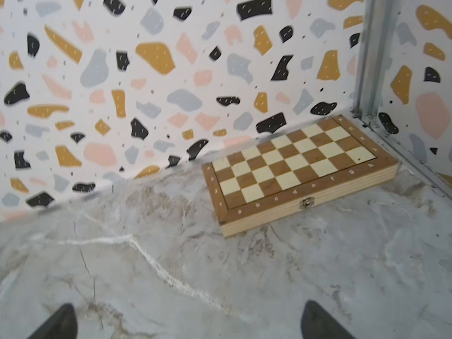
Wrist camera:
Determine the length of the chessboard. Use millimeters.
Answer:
237
